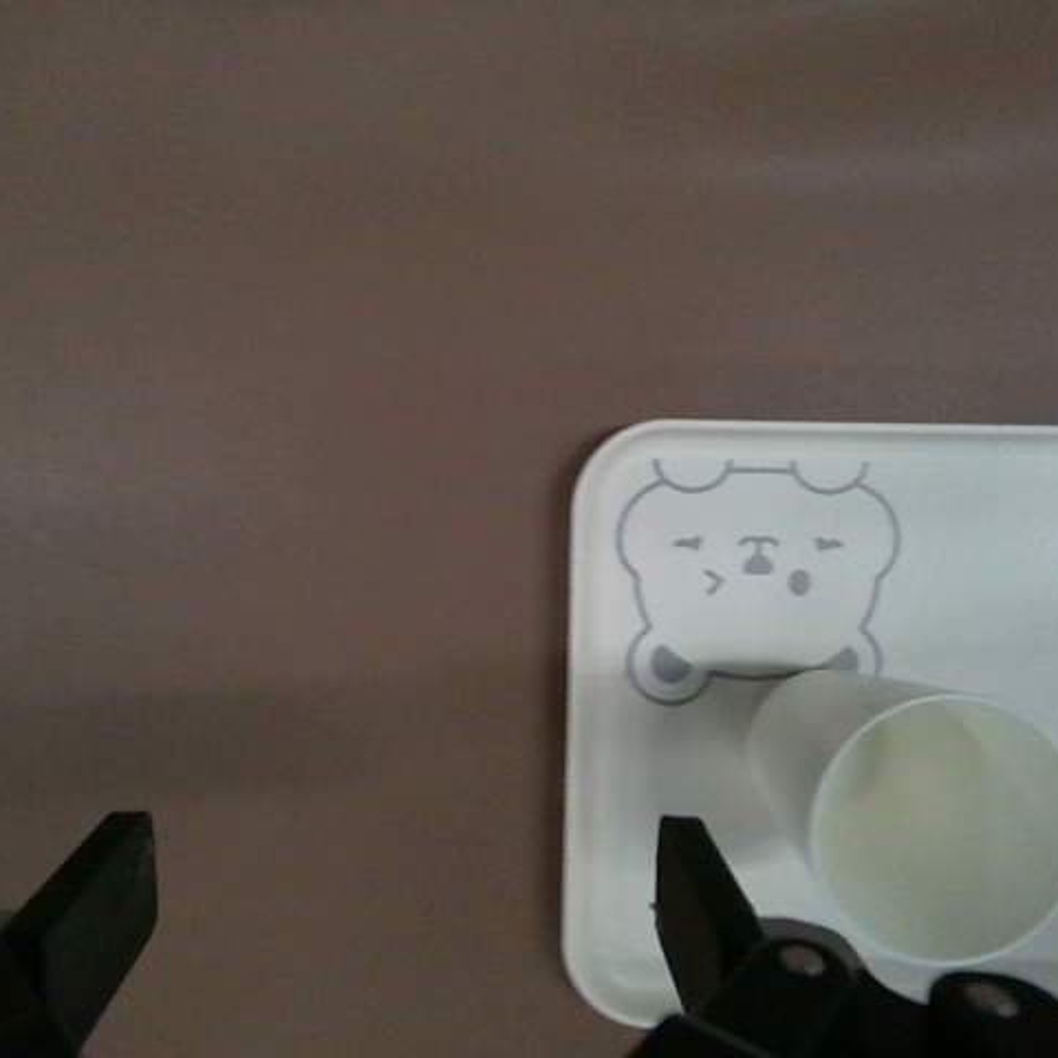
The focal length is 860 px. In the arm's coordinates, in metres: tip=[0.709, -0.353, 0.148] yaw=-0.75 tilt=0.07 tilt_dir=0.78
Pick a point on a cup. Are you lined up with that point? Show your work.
Cup: at (929, 805)
Spot straight below the gripper: (431, 699)
Offset right in the image ≈ 0.182 m
Offset up in the image ≈ -0.042 m
Image right, in the arm's axes = (cos(yaw), sin(yaw)) = (cos(-0.75), sin(-0.75)) = (0.732, -0.682)
Image up, in the arm's axes = (-sin(yaw), cos(yaw)) = (0.682, 0.732)
Move = offset right · image right + offset up · image up = 0.182 · (0.732, -0.682) + (-0.042) · (0.682, 0.732) = (0.105, -0.155) m
Target = tip + move = (0.709, -0.353) + (0.105, -0.155) = (0.814, -0.508) m
Distance to move = √(0.105² + (-0.155)²) = 0.187 m
Lined up (within 0.02 m)? 0.187 ≥ 0.02, so no
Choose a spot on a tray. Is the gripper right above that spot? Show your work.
Tray: at (977, 560)
Spot straight below the gripper: (431, 699)
Offset right in the image ≈ 0.200 m
Offset up in the image ≈ 0.047 m
Image right, in the arm's axes = (cos(yaw), sin(yaw)) = (cos(-0.75), sin(-0.75)) = (0.732, -0.682)
Image up, in the arm's axes = (-sin(yaw), cos(yaw)) = (0.682, 0.732)
Move = offset right · image right + offset up · image up = 0.200 · (0.732, -0.682) + 0.047 · (0.682, 0.732) = (0.178, -0.102) m
Target = tip + move = (0.709, -0.353) + (0.178, -0.102) = (0.887, -0.455) m
Distance to move = √(0.178² + (-0.102)²) = 0.205 m
Lined up (within 0.02 m)? 0.205 ≥ 0.02, so no
